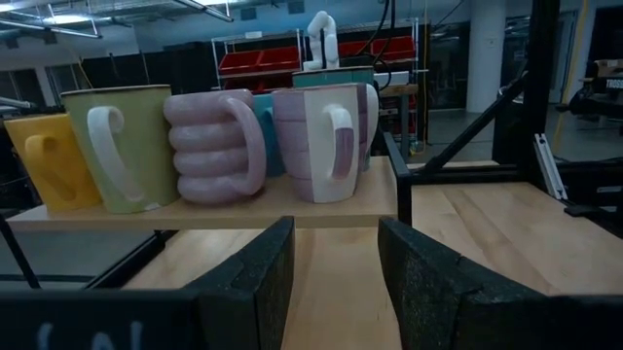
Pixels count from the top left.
Let me know the depth of the point at (70, 128). Measure in centimeters. Leave out the unit.
31.4
Report the depth value at the point at (191, 278). Measure in centimeters. Leave out the unit.
45.0
Straight-line distance, the point at (417, 212) to the point at (191, 278) in centimeters? Leave out the unit.
40.7
Please verify whether the lens is less than 70 centimetres from the point at (82, 199). (yes/no)
yes
Let me know the depth of the point at (228, 200). Measure in centimeters. Leave out the unit.
30.1
Checking: how far is the point at (228, 200) from the point at (82, 199) in centimeters? Leave out the unit.
17.1
I need the depth offset of the point at (141, 52) relative to the point at (417, 212), please. Measure in centimeters. Leave out the unit.
400.9
What's the depth to the point at (192, 190) in centimeters? Leave out the unit.
29.8
